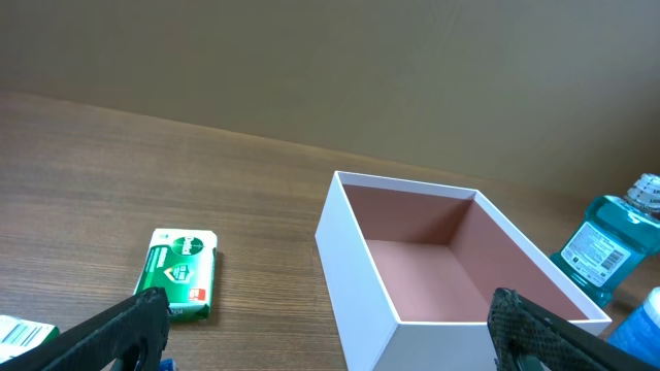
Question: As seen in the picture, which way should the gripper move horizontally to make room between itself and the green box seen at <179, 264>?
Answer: right

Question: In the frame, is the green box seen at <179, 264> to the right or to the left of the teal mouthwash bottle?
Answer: left

